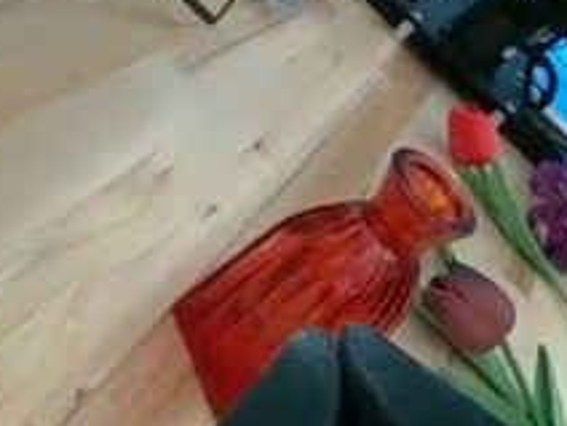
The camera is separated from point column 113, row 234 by 13.5 in.
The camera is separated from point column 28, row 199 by 12.8 in.
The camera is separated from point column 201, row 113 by 17.6 in.
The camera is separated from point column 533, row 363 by 20.0 in.
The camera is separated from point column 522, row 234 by 23.6 in.
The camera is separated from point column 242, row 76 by 19.8 in.
